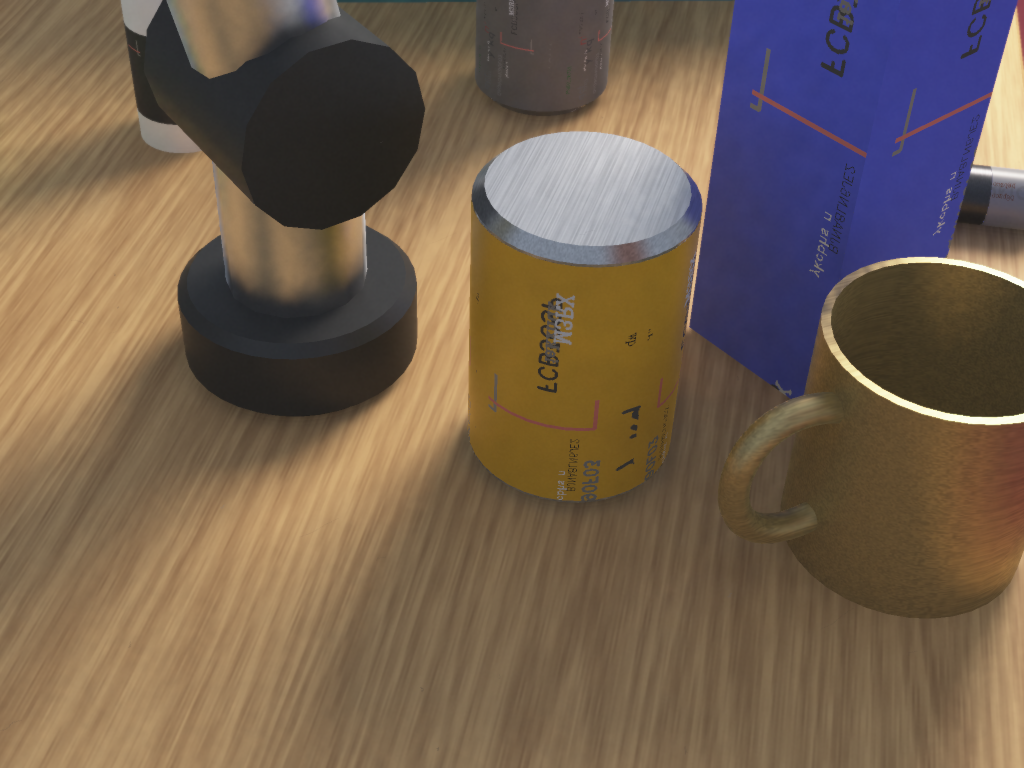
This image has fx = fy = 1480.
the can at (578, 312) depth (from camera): 0.46 m
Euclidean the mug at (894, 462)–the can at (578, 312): 0.11 m
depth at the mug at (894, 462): 0.44 m
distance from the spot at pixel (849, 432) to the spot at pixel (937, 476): 0.03 m
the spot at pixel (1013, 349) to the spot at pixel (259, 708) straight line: 0.27 m
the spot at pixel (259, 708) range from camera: 0.45 m
